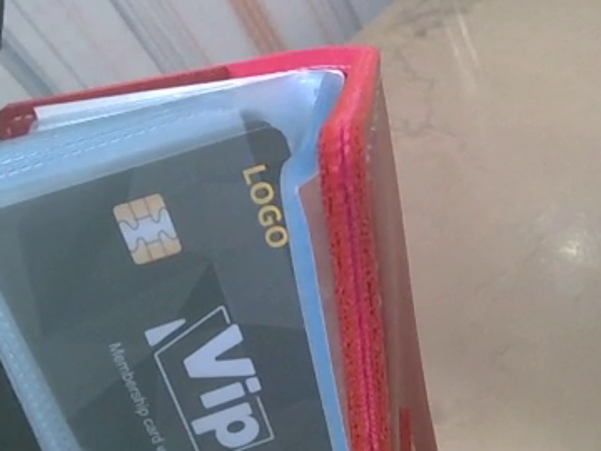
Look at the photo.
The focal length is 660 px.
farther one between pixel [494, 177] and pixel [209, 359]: Pixel [494, 177].
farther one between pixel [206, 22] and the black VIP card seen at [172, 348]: Pixel [206, 22].
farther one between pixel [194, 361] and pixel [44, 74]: Pixel [44, 74].
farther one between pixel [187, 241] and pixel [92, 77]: Pixel [92, 77].
